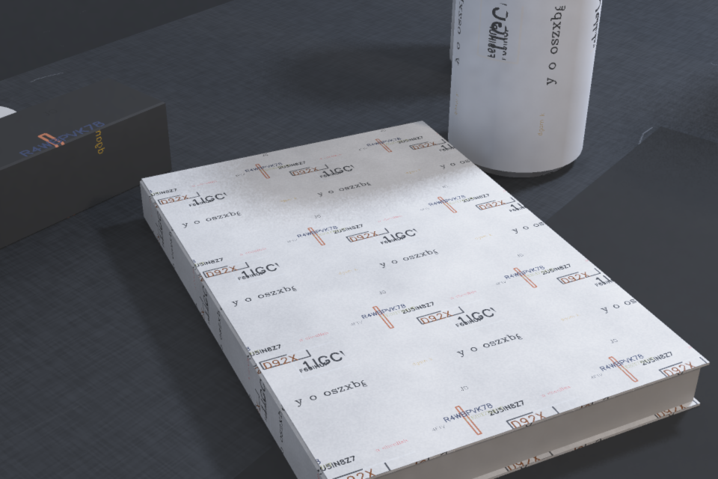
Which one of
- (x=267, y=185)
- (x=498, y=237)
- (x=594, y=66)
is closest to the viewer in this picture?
(x=498, y=237)

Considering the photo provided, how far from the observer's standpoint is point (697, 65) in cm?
63.1

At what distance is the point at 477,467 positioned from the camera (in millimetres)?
338

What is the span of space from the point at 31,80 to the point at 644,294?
36.7cm

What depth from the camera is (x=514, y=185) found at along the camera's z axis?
19.91 inches

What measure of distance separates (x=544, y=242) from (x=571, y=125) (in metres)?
0.10

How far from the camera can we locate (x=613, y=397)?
13.83 inches

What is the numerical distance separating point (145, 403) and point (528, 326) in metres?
0.14

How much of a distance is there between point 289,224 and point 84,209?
10.8 cm

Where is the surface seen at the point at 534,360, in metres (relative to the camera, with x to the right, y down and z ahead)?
(0.060, 0.041, 0.362)

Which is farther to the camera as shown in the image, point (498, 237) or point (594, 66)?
point (594, 66)

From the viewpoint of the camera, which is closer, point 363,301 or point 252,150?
point 363,301

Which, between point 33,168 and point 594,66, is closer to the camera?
point 33,168

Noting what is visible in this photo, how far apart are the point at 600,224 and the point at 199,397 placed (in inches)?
7.93

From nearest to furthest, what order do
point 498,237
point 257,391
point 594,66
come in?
point 257,391
point 498,237
point 594,66

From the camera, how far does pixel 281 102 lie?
582mm

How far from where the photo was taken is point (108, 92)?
50.4 centimetres

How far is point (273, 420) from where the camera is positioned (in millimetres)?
352

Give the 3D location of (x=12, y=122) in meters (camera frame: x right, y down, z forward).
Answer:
(-0.155, -0.052, 0.476)

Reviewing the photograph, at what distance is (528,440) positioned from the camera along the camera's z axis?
34.3 cm

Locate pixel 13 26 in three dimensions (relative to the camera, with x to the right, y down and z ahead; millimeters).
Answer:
(-913, -562, 2807)

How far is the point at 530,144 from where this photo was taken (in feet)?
1.63

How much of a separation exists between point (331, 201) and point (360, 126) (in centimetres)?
11.5
